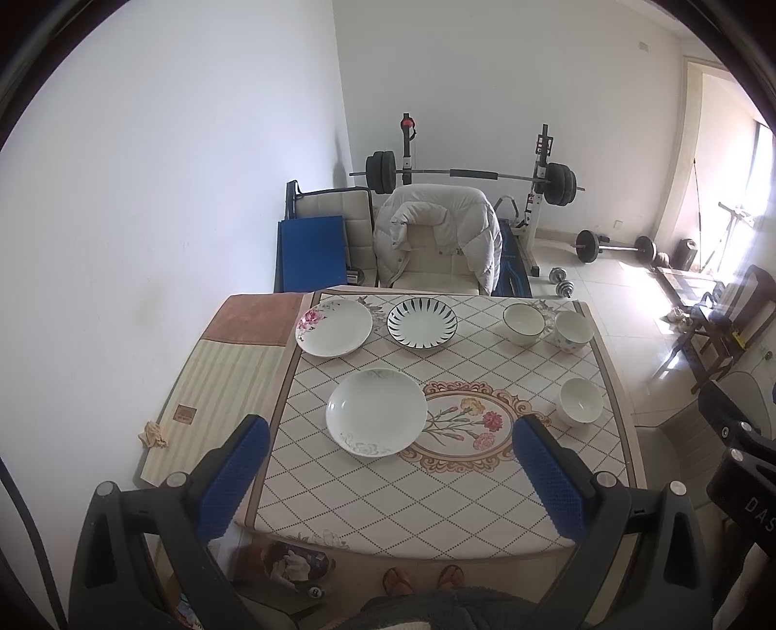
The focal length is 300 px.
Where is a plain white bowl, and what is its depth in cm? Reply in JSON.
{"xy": [580, 401], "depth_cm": 57.9}
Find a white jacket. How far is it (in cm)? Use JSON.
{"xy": [461, 215], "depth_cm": 119.7}
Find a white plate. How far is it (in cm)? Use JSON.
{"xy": [335, 326], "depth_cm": 80.9}
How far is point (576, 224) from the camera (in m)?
2.248
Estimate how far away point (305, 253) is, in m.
1.282
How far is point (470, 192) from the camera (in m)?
1.162
